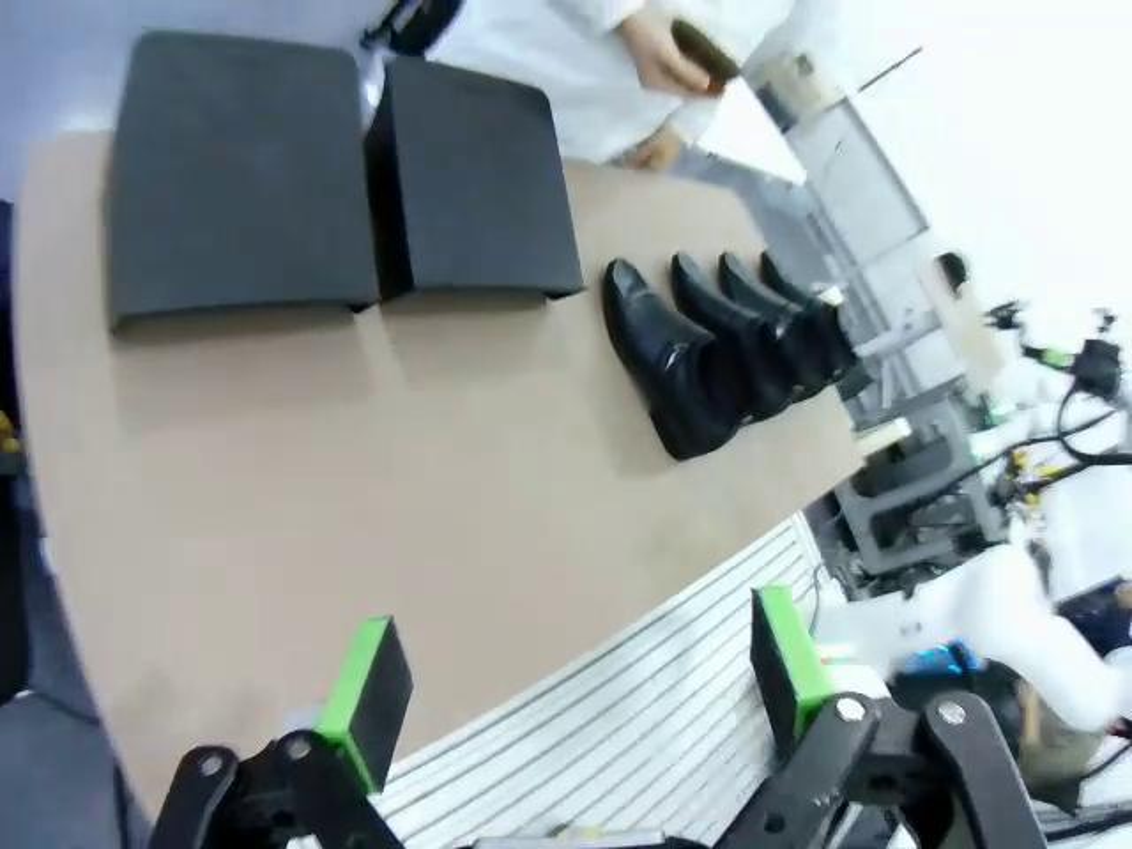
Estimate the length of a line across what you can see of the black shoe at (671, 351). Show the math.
Physical size ≈ 10.4 cm
Edge pixels: (631, 372), (708, 333)
Size in pixels = √((708 - 631)² + (372 - 333)²) = 86 px
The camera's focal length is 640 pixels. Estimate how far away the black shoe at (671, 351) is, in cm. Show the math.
Depth = focal length · physical size / size in pixels = 640 · 10.4 / 86 = 77.4 cm
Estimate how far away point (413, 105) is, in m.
0.541
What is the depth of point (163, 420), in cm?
41.2
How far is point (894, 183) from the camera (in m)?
3.116
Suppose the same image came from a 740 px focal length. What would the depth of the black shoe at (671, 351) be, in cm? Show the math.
Depth = focal length · physical size / size in pixels = 740 · 10.4 / 86 = 89.5 cm
